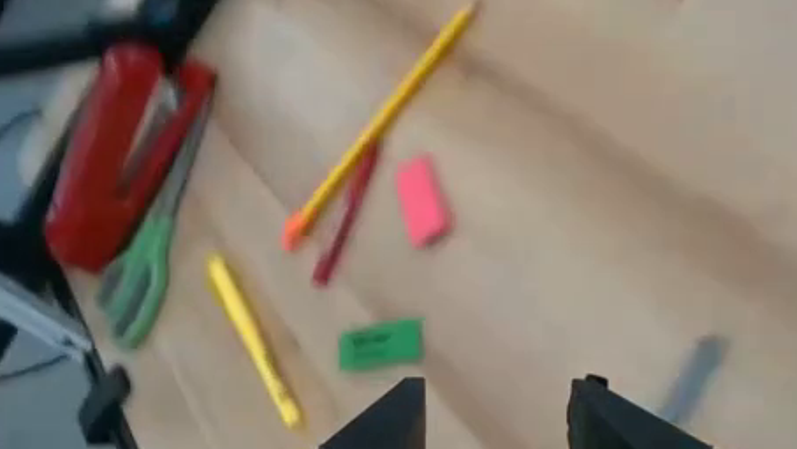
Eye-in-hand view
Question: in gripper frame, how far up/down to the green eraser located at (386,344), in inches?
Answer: Down: 2.6 in

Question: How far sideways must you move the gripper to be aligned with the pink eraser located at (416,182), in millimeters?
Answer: Left: 28 mm

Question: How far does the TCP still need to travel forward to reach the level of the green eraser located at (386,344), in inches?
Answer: 6.6 in

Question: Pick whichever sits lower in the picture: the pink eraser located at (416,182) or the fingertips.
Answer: The fingertips

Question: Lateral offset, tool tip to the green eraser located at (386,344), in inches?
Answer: Left: 1.7 in

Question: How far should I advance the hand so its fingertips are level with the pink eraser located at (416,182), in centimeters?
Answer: 20.7 cm

